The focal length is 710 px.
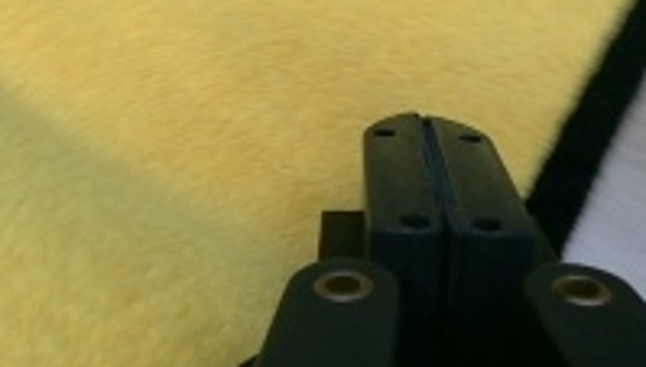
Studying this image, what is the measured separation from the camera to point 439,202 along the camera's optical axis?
8.2 centimetres

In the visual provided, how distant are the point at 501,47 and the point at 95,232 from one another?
0.076m

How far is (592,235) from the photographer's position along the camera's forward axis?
113 millimetres

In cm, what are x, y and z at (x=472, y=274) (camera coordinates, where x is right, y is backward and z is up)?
(1.6, -7.6, -1.0)

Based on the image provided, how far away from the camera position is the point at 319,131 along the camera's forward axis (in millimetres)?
112

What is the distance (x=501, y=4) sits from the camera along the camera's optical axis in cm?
12.9

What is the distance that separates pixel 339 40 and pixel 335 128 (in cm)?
2.3

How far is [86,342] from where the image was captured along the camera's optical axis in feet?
0.332

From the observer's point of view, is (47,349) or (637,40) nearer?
(47,349)

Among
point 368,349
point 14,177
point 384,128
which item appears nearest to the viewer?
point 368,349

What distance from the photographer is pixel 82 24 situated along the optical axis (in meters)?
0.126

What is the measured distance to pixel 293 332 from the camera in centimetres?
6.5

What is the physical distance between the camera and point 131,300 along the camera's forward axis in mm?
103

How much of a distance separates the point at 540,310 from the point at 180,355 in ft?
0.155

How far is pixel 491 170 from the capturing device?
86mm

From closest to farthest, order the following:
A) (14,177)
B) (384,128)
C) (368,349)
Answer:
(368,349), (384,128), (14,177)

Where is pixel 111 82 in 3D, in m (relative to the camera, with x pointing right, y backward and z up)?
(-0.036, -0.124, 0.018)

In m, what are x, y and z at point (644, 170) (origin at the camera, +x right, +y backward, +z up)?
(0.055, -0.117, 0.002)

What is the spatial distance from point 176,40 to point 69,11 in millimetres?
20

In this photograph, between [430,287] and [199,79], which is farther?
[199,79]

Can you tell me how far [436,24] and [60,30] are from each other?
0.220 feet

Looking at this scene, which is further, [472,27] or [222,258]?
[472,27]

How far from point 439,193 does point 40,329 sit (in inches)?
2.50
